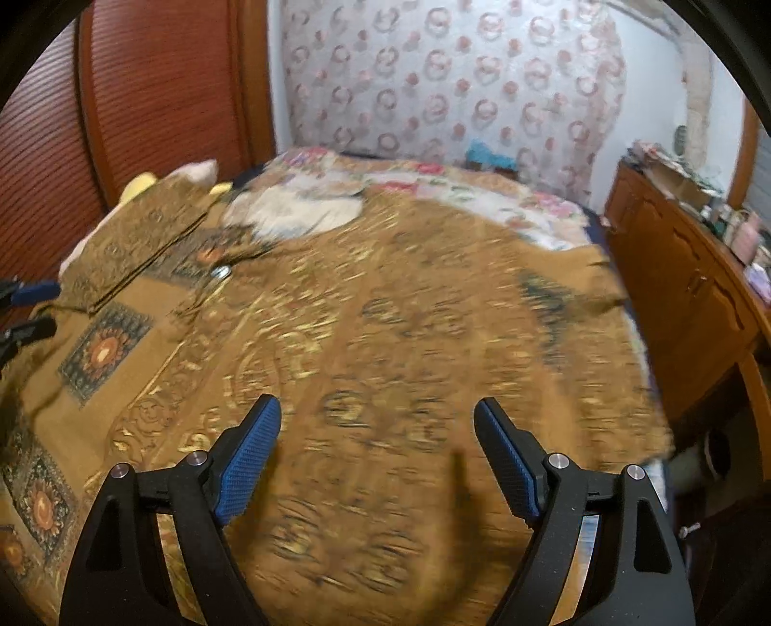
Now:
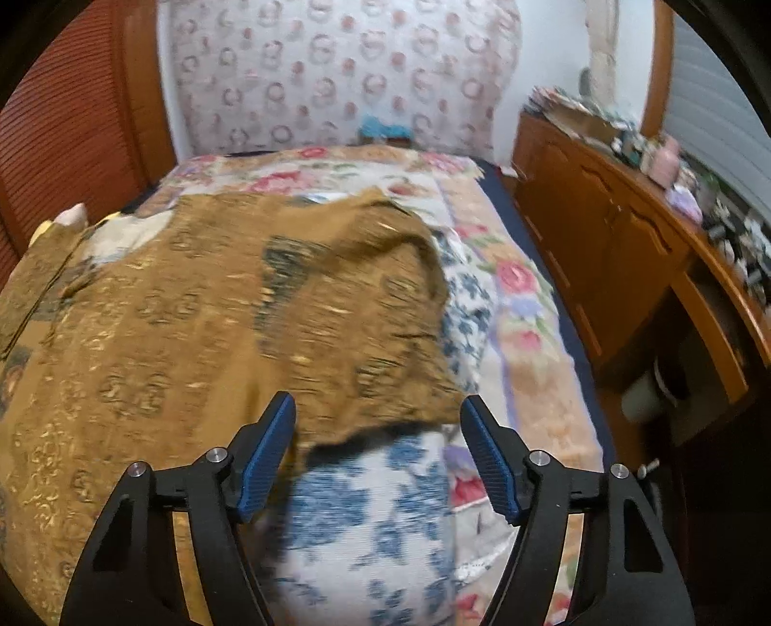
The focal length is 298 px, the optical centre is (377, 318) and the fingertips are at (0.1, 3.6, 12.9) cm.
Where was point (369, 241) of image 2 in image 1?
[608, 300]
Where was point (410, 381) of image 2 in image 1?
[654, 427]
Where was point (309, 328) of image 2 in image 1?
[585, 373]
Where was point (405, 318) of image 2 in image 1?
[638, 374]
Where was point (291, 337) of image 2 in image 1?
[577, 380]
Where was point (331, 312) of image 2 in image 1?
[594, 360]
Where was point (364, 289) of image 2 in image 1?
[608, 342]
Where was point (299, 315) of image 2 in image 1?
[576, 359]
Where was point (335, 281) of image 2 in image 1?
[585, 331]
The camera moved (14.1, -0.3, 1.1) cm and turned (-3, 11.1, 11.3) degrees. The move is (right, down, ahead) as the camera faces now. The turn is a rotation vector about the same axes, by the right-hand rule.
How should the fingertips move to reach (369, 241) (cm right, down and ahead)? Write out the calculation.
Same point in image 1: (608, 300)
Lens distortion: too large to triangulate
Depth ≈ 21.0 cm
Right of the camera = (x − centre x) × depth ÷ focal length = (369 − 377) × 21.0 ÷ 298 = -0.6 cm
Down from the camera = (y − centre y) × depth ÷ focal length = (241 − 318) × 21.0 ÷ 298 = -5.4 cm
Offset = (right, down, depth) − fingertips = (-0.6, -5.4, 21.0) − (0.1, 3.6, 12.9) = (-0.7, -9.0, 8.1) cm
Would the fingertips close on that exact spot? no
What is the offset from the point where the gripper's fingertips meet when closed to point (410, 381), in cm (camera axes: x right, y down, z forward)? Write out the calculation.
Same point in image 1: (654, 427)
Lens distortion: too large to triangulate
Depth ≈ 13.9 cm
Right of the camera = (x − centre x) × depth ÷ focal length = (410 − 377) × 13.9 ÷ 298 = 1.5 cm
Down from the camera = (y − centre y) × depth ÷ focal length = (381 − 318) × 13.9 ÷ 298 = 2.9 cm
Offset = (right, down, depth) − fingertips = (1.5, 2.9, 13.9) − (0.1, 3.6, 12.9) = (1.4, -0.7, 1.0) cm
Would the fingertips close on that exact spot? maybe
